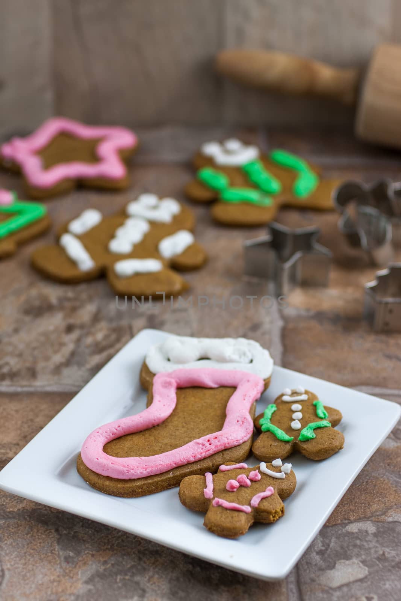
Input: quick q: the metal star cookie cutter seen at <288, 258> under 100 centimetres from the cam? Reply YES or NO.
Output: YES.
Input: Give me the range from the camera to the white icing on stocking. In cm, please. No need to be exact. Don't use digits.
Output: Sixty-two centimetres.
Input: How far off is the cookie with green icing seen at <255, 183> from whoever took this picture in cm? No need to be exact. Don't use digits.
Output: Eighty-two centimetres.
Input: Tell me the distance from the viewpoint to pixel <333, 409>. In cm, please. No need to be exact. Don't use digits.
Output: Fifty-eight centimetres.
